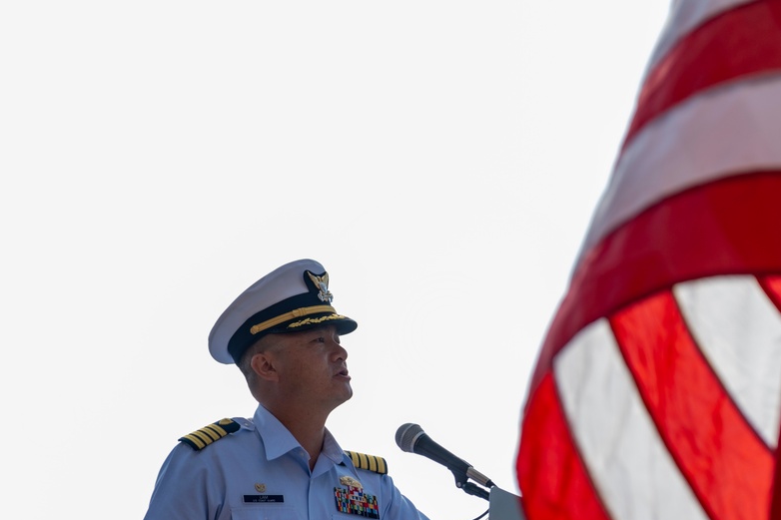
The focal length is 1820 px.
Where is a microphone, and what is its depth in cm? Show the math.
Position in the image: (437, 454)
Edges: (396, 428), (491, 487)
Size in the image = sqrt((491 - 396)^2 + (487 - 428)^2) = 112 px
Physical size ≈ 18.5 cm
Depth = focal length * physical size / size in the image = 1820 * 18.5 / 112 = 300.6 cm
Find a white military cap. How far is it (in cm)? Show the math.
Position in the image: (277, 310)
Edges: (209, 340), (329, 288)
Size in the image = sqrt((329 - 209)^2 + (340 - 288)^2) = 131 px
Physical size ≈ 27.1 cm
Depth = focal length * physical size / size in the image = 1820 * 27.1 / 131 = 376.5 cm
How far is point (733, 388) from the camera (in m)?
2.039
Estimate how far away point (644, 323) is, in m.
2.049
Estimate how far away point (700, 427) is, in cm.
205.1
